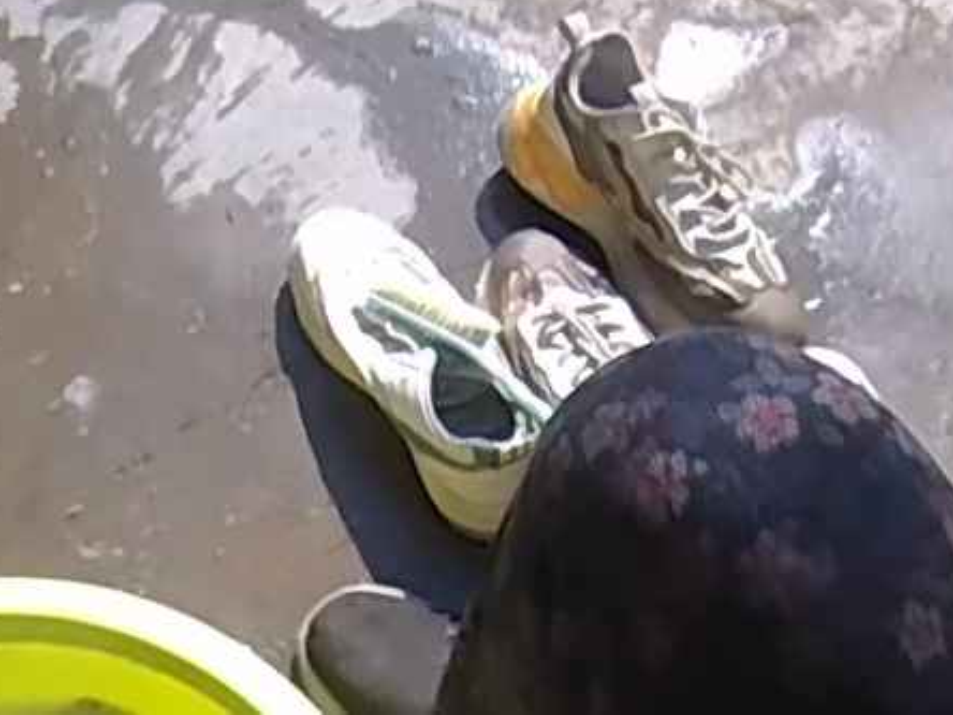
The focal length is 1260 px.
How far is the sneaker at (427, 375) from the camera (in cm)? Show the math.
Opposite edges: (310, 214), (517, 488)
Real span parallel to the image plane ≈ 22.8 cm
Apparent span = √((517 - 310)² + (488 - 214)²) = 343 px
Distance = focal length × real span / apparent span = 1260 × 22.8 / 343 = 83.8 cm
